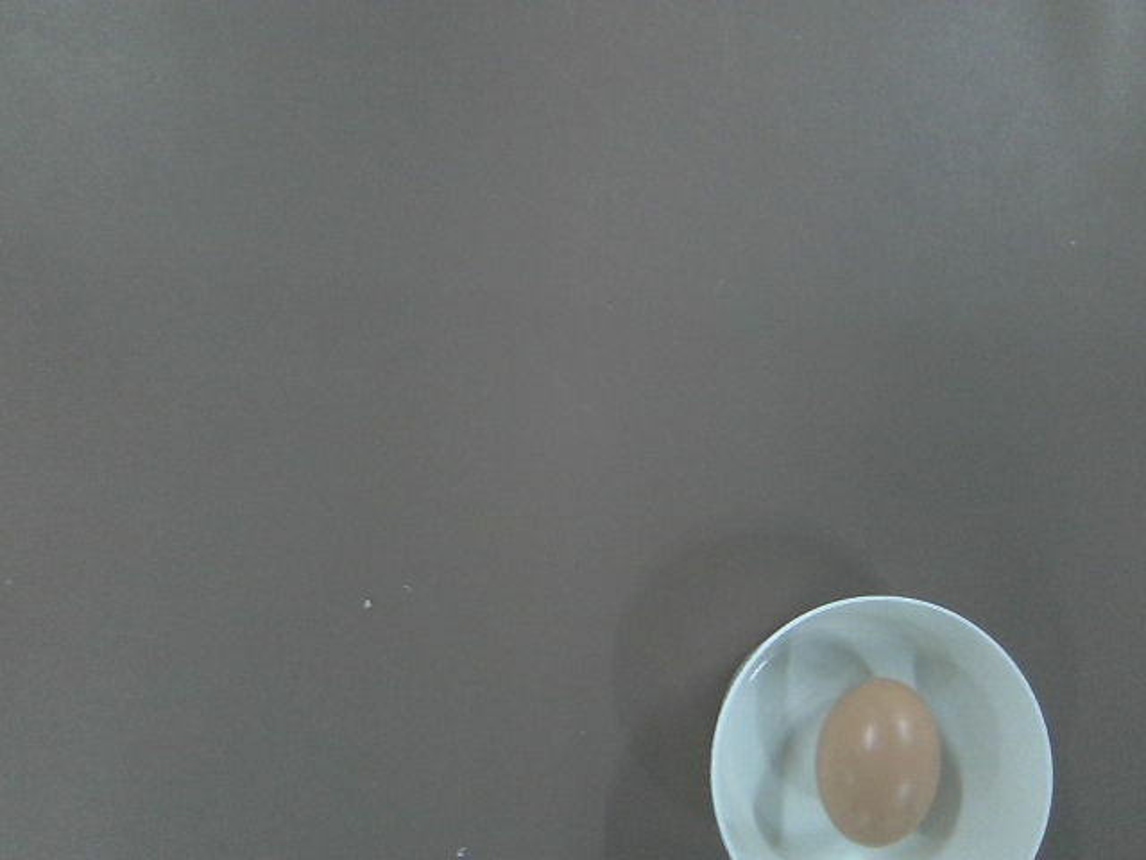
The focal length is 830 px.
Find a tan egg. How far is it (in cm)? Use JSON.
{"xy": [878, 753], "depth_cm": 29.8}
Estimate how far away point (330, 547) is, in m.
0.331
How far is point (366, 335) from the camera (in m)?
0.341
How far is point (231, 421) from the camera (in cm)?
33.4
